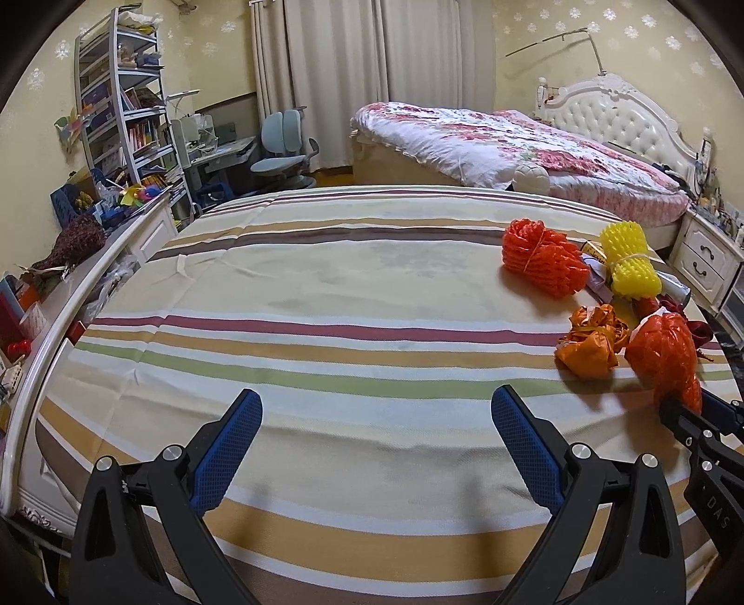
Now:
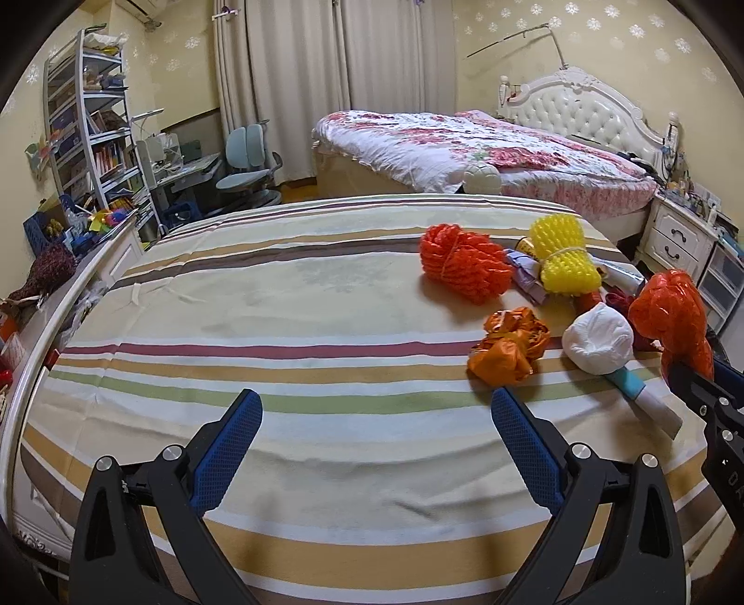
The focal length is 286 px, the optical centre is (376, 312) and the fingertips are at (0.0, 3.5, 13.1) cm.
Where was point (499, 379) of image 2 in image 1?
[590, 369]
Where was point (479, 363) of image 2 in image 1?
[571, 353]
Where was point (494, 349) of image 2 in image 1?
[588, 341]
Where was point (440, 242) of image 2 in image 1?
[525, 236]
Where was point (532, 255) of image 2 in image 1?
[598, 258]
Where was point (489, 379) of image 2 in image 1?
[579, 370]
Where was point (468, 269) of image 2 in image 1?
[554, 265]
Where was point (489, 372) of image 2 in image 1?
[582, 362]
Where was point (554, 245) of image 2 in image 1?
[624, 250]
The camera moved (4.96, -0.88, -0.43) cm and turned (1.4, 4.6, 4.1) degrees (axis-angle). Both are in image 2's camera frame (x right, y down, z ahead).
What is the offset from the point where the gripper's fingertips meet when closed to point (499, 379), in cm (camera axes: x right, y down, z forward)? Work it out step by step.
Match in image 1: (590, 369)
Lens distortion: too large to triangulate
Depth ≈ 14.5 cm
Right of the camera ≈ 6.8 cm
Down from the camera ≈ 3.7 cm
Offset = (right, down, depth) - fingertips = (6.8, 3.7, 14.5) - (0.0, 3.5, 13.1) = (6.8, 0.2, 1.4) cm
Would the fingertips close on that exact spot? no
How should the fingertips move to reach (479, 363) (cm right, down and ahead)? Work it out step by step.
Match in image 1: (571, 353)
Lens distortion: too large to triangulate
Depth ≈ 15.7 cm
Right of the camera ≈ 6.0 cm
Down from the camera ≈ 2.9 cm
Offset = (right, down, depth) - fingertips = (6.0, 2.9, 15.7) - (0.0, 3.5, 13.1) = (6.0, -0.6, 2.6) cm
Would the fingertips close on that exact spot? no
